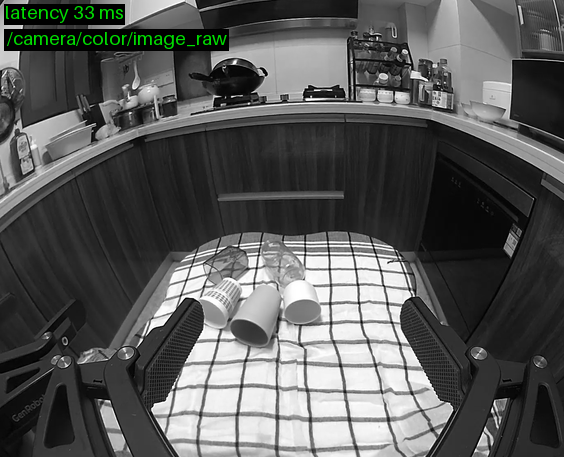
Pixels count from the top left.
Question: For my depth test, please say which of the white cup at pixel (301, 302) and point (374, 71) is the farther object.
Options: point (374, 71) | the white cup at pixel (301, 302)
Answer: point (374, 71)

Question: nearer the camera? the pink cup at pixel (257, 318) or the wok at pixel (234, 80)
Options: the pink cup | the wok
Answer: the pink cup

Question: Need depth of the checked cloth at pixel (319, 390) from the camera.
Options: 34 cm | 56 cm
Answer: 34 cm

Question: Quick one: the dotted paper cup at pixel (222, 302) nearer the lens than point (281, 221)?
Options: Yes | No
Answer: Yes

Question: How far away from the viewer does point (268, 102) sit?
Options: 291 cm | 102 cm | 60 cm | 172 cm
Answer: 102 cm

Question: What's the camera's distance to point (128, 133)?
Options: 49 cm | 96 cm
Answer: 96 cm

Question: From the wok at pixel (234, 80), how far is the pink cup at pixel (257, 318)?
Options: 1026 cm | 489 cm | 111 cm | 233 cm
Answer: 111 cm

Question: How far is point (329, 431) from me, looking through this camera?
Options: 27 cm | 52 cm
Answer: 27 cm

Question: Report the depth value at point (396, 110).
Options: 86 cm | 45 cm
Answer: 86 cm

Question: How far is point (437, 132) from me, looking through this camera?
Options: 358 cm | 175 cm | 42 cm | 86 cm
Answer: 86 cm

